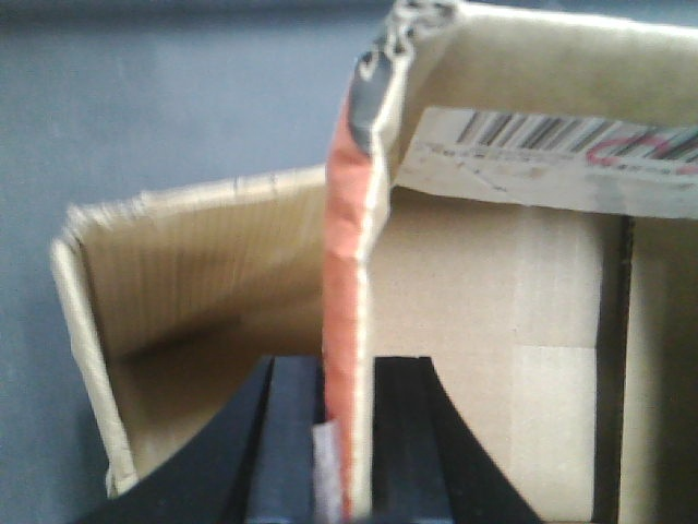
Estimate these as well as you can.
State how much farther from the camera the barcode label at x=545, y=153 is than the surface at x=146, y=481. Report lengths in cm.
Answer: About 8.1 centimeters.
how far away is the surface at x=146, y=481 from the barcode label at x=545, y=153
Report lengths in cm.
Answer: About 13.1 centimeters.
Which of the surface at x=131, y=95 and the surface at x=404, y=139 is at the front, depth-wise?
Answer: The surface at x=404, y=139.
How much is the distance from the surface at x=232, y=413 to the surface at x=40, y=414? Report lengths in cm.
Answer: About 46.8 centimeters.
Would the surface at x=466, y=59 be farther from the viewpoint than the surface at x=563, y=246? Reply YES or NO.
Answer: NO.
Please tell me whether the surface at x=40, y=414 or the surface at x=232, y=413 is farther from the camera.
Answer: The surface at x=40, y=414.
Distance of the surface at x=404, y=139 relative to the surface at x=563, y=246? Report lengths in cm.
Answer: About 13.8 centimeters.
